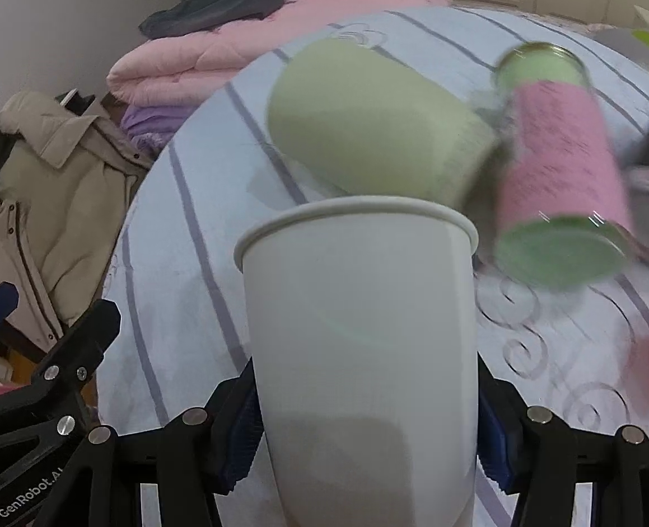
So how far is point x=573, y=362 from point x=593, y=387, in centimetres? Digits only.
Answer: 1.8
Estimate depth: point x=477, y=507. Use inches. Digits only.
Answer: 4.4
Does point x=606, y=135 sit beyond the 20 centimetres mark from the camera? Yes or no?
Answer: no
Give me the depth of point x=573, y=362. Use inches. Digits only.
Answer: 5.1
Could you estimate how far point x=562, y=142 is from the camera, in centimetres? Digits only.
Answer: 11.2
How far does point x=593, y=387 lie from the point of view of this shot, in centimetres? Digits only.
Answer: 12.0
